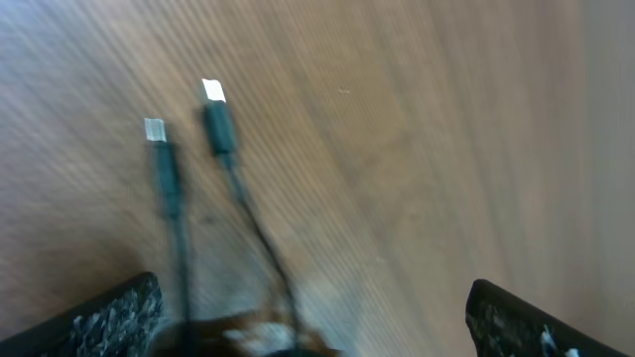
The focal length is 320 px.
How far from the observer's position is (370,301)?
169 mm

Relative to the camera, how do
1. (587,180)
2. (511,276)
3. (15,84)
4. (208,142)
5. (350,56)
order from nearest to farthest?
(15,84) → (208,142) → (350,56) → (511,276) → (587,180)

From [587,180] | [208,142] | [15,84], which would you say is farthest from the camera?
[587,180]

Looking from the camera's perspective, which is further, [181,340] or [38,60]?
[181,340]

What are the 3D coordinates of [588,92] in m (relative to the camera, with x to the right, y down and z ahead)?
(0.298, -0.096, 0.350)

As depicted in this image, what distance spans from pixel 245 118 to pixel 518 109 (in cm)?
23.6

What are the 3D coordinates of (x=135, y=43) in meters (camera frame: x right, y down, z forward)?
(-0.052, -0.039, 0.091)

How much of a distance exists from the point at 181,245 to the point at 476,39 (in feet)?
0.69

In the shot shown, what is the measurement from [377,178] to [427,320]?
0.361 ft

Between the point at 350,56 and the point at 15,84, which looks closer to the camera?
the point at 15,84

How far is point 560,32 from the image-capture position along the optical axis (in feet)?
0.96

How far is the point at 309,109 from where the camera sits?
5.16 inches

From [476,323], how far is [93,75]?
0.415 feet

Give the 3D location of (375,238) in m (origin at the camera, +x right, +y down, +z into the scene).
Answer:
(0.029, 0.030, 0.165)

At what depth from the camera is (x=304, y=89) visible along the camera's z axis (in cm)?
12.8

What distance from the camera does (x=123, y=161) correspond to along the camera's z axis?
0.09m

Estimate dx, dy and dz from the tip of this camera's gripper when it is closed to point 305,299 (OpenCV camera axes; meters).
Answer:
(-0.005, 0.019, 0.046)

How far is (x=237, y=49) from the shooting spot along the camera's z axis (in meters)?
0.11

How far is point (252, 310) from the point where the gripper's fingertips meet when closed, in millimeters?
42

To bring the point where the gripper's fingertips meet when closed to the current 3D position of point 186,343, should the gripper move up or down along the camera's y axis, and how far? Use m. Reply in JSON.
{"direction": "down", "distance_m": 0.023}

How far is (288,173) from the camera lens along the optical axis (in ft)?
0.42

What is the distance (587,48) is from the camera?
1.074ft

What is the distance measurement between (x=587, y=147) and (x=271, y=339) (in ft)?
1.44

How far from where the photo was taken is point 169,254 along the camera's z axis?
103 mm

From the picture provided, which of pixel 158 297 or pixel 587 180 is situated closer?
pixel 158 297

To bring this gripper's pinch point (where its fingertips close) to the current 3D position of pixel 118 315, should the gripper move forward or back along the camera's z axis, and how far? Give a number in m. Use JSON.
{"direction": "back", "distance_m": 0.019}
